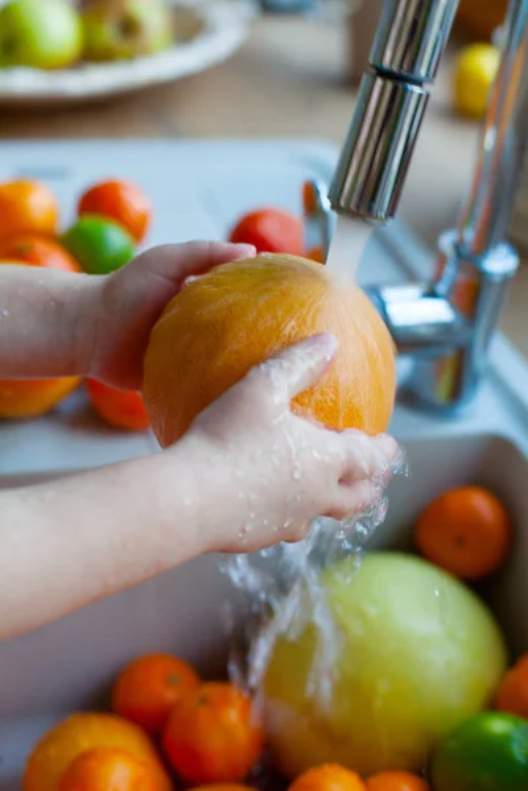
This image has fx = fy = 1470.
So is the green lime near <99, 244> further from the camera than 20 inches, would you say?
Yes.
Estimate the camera's range to the large orange grapefruit near <263, 328>. Use inches. Number only.
27.6
Please report the distance between the lens and the yellow lemon near <474, 78>. Use inches. Number only.
56.5
Give the range difference of point <89, 50> relative to point <244, 537>. Use inches. Number only.
31.5
i need the depth for point <229, 617>
Use inches. Number only.
38.8
If I'm looking through this camera, how far away is point <177, 393> (inches)? Number only.
27.8
